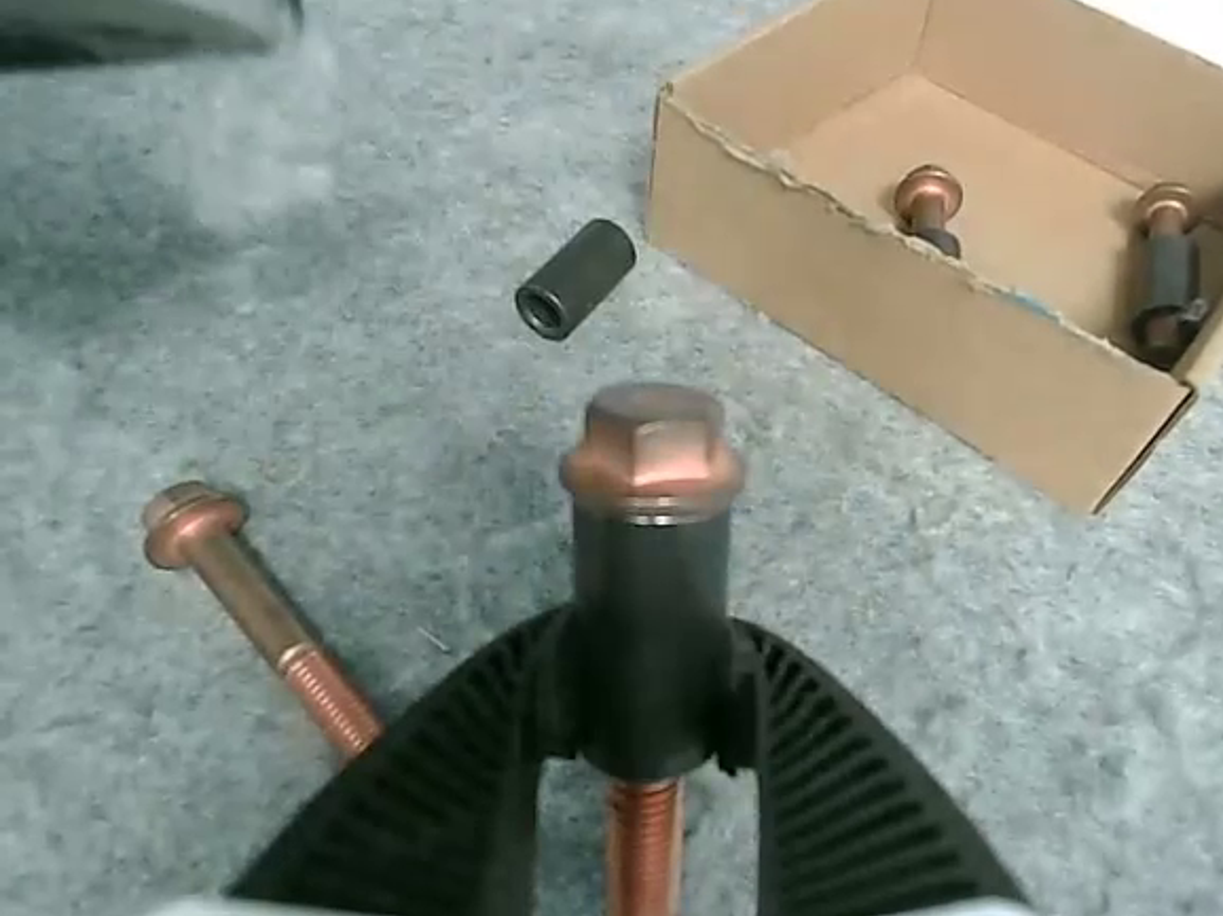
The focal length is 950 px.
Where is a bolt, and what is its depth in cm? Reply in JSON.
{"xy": [191, 519], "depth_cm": 19.3}
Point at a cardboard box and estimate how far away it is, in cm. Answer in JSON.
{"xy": [942, 58], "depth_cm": 35.2}
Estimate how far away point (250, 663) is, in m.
0.189
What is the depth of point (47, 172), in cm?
26.9
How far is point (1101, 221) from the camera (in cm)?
31.9
